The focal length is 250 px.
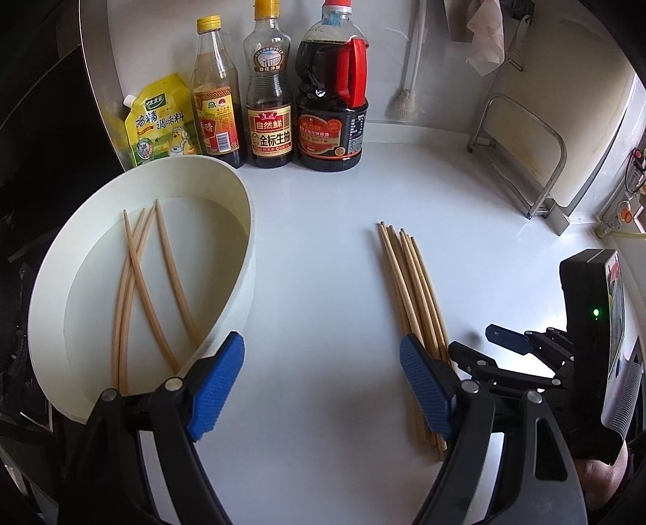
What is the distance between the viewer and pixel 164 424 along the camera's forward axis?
51 millimetres

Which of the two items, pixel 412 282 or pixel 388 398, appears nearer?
pixel 388 398

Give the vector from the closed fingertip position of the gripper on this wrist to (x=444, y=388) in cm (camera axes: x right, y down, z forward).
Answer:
(4.3, 0.6, -5.9)

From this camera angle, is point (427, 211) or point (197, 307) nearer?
point (197, 307)

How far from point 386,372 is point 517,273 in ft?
0.76

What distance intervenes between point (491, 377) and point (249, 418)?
18.2 centimetres

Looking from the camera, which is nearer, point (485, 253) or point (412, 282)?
point (412, 282)

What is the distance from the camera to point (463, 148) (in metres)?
0.44

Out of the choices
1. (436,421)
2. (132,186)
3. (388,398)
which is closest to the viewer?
(436,421)

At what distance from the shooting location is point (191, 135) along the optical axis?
12.07 inches

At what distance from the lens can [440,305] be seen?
23.1cm

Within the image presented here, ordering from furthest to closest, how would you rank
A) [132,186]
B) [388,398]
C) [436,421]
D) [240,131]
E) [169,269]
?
1. [240,131]
2. [132,186]
3. [169,269]
4. [388,398]
5. [436,421]

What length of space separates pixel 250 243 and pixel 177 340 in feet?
0.35

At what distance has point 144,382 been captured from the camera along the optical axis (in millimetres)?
151

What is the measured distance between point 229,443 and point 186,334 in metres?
0.10

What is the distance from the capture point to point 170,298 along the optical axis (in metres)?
0.20

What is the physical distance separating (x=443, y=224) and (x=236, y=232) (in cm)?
25.6

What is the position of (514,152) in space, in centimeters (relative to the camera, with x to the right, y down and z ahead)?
(36.0, -22.1, 31.8)

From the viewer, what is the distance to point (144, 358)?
0.16 metres

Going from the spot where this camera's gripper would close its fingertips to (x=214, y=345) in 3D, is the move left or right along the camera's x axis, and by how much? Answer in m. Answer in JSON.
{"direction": "left", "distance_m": 0.061}

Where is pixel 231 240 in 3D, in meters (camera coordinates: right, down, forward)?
(-0.091, -0.030, 0.235)

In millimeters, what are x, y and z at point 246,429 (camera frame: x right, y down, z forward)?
(-61, 127, 161)

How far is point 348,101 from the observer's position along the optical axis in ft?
0.85

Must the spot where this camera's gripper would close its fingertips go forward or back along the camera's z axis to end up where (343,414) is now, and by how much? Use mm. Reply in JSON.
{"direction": "forward", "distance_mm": 43}

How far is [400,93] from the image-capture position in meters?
0.34

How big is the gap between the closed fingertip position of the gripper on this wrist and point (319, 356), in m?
0.08

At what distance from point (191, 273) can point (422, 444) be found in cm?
25.9
